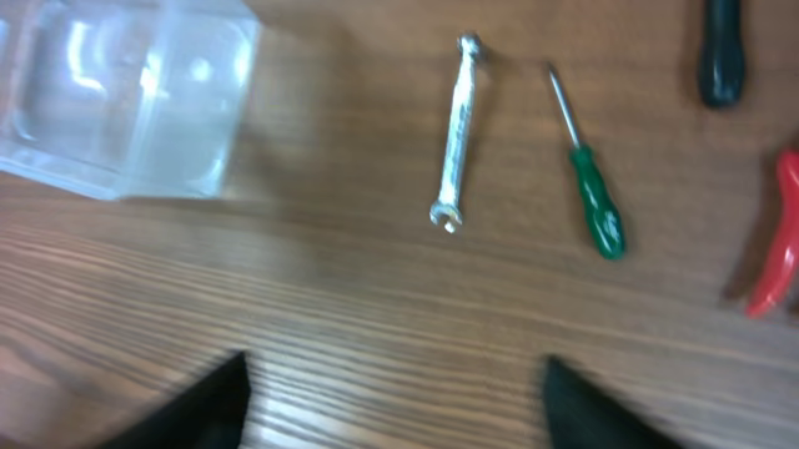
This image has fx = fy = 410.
how much further does the gripper need to advance to be level with the green screwdriver at 603,218
Use cm. Answer in a sentence.
Answer: Along the tool axis, the green screwdriver at 603,218 sits beyond the tool tip by 15.3 cm.
Along the approach axis only, how far from the fingertips to the wrench at 445,211, in cm? Answer in a sentence.
Answer: Looking down the gripper's axis, the fingertips are behind the wrench at 445,211 by 19.0 cm.
How much left-right adjustment before the fingers are lined up with the wrench at 445,211, in cm? Answer in a sentence.
Answer: The left/right displacement of the wrench at 445,211 relative to the tool tip is 3.3 cm right.
